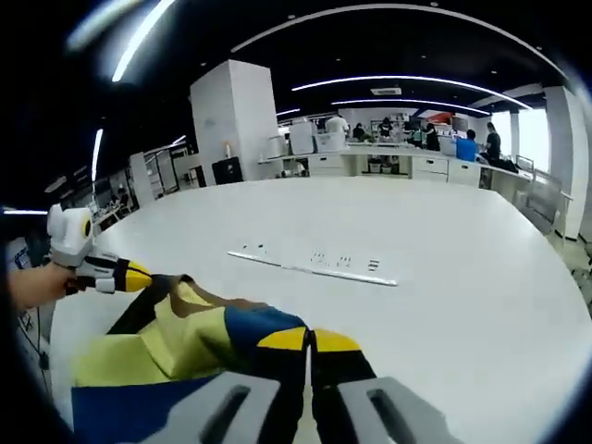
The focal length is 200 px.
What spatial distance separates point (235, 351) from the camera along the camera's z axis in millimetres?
125

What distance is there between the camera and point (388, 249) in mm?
296

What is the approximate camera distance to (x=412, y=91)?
3.953 metres

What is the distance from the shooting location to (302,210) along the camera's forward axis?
0.500 metres

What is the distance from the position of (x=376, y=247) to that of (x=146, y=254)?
55.7 cm

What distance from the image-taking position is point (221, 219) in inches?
21.13

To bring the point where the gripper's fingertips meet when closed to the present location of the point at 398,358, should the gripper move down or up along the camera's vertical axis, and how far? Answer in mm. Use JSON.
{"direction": "down", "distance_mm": 55}

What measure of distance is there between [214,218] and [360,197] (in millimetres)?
444

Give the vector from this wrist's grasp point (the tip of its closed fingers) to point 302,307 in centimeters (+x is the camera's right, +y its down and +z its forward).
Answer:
(-1.5, 2.6, 9.0)

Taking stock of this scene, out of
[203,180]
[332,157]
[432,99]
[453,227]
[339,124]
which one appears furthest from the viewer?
[432,99]

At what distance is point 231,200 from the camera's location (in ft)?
2.389

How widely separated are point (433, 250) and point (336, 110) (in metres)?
6.744

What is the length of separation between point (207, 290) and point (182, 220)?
47.2cm

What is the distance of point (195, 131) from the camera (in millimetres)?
2416

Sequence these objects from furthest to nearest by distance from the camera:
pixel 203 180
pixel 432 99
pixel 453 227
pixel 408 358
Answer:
pixel 432 99 → pixel 203 180 → pixel 453 227 → pixel 408 358

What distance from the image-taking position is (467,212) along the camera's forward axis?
37.7 cm

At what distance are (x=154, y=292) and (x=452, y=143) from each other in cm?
272.9

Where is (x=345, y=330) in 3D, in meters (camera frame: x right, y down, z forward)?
(0.041, 0.095, 0.181)

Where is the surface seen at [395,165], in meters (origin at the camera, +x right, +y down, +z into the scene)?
(2.077, -1.673, 3.938)

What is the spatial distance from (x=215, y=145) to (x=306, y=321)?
2910mm

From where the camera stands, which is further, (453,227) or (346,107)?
(346,107)

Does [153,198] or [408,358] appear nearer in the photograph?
[408,358]

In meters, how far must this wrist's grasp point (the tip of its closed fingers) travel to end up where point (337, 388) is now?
0.074

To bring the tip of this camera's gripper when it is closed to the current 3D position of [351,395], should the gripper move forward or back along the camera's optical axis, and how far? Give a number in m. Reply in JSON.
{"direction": "back", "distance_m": 0.079}

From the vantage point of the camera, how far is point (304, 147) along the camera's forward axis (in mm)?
2074

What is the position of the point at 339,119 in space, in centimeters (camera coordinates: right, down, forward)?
(69.8, -244.6, 347.4)

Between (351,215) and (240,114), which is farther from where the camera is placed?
(240,114)
